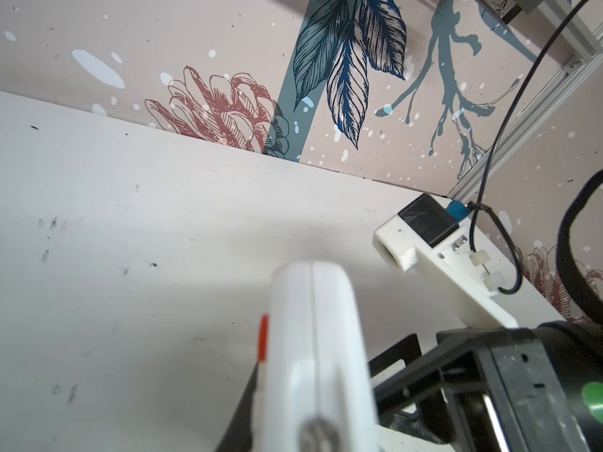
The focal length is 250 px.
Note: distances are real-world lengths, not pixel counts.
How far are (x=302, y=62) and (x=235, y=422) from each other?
0.505m

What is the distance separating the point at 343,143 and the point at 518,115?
1.636 ft

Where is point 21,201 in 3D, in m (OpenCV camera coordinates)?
(-0.273, -0.022, 0.241)

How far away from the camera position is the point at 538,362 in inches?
3.94

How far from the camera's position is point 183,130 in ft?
1.515

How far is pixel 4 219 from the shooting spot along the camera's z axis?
0.224 metres

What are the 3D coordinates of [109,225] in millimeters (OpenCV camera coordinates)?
(-203, -1, 263)

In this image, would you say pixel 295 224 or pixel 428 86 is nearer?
pixel 295 224

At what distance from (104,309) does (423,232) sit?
25.6 centimetres

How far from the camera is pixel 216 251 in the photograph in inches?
11.72

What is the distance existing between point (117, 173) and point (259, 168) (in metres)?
0.214

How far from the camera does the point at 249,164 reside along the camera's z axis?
17.89 inches

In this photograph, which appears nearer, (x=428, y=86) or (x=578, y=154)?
(x=428, y=86)

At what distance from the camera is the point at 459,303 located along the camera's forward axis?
158 mm

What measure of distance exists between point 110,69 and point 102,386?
16.13 inches

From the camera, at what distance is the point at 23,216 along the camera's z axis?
0.233 metres

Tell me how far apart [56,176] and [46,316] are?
0.535 feet

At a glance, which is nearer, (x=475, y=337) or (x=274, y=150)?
(x=475, y=337)

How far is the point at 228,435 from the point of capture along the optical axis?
0.222ft

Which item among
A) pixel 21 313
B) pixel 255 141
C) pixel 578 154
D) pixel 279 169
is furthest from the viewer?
pixel 578 154

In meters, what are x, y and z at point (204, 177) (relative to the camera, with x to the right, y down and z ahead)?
(-0.146, -0.069, 0.379)

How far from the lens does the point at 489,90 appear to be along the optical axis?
61.1cm

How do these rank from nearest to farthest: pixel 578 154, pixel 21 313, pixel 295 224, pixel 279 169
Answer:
pixel 21 313
pixel 295 224
pixel 279 169
pixel 578 154
